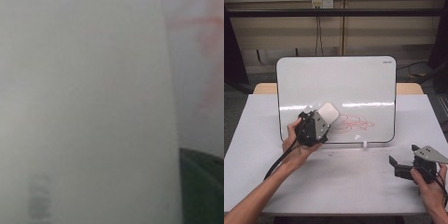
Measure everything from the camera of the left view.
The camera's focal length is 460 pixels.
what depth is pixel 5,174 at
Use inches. Approximately 3 in.
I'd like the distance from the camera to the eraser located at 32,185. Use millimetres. 88 mm, roughly.
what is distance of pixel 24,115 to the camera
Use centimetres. Pixel 24,115 sits about 9 cm away.
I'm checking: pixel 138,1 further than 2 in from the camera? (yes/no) Yes
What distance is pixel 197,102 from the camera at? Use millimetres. Pixel 197,102 sits about 138 mm away.
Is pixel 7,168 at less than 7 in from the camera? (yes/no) Yes
